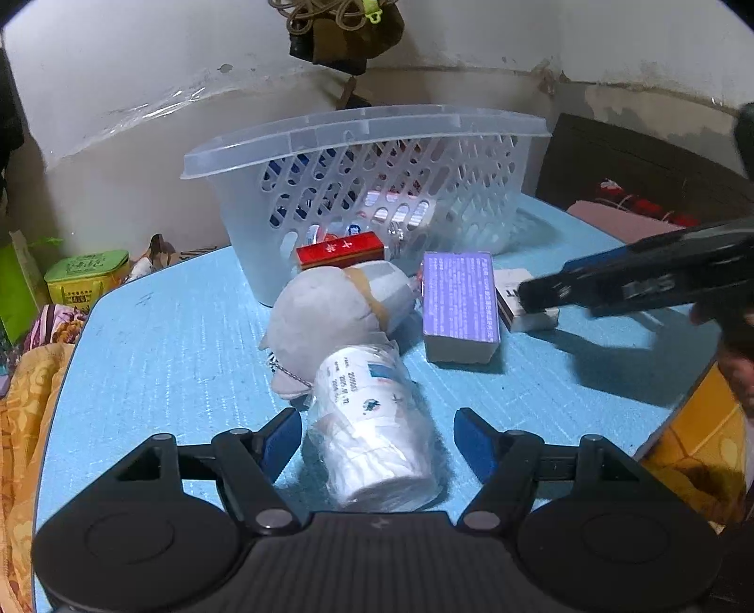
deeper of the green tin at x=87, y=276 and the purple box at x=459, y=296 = the green tin
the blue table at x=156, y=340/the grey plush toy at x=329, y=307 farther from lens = the blue table
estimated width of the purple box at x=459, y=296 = 3.8 cm
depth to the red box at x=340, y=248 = 21.7 cm
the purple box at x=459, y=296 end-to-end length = 6.0 cm
